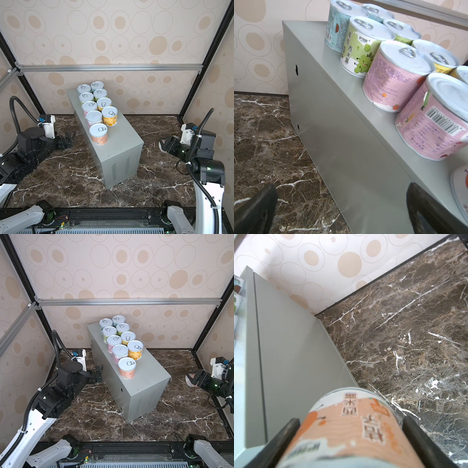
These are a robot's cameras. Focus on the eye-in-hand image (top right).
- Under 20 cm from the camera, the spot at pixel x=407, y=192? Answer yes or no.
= yes
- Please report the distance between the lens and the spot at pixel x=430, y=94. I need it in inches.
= 5.2
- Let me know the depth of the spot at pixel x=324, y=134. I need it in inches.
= 11.5
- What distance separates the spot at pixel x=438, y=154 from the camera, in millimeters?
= 150
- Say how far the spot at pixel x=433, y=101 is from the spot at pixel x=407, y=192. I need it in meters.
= 0.080
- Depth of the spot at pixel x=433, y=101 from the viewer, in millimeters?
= 129
